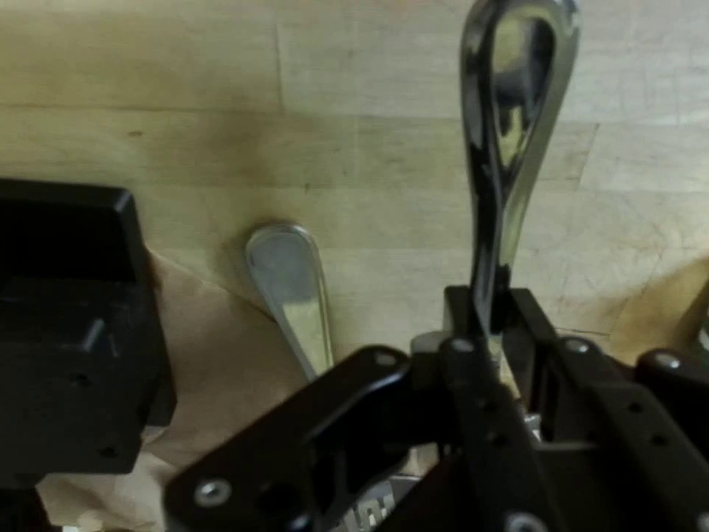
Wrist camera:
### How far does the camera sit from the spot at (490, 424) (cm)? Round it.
9 centimeters

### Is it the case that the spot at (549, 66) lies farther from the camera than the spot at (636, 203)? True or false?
False

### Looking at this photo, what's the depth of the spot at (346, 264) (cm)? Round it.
18 centimeters

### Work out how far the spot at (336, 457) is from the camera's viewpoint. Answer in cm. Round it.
10 centimeters

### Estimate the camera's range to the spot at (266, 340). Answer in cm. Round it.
20 centimeters

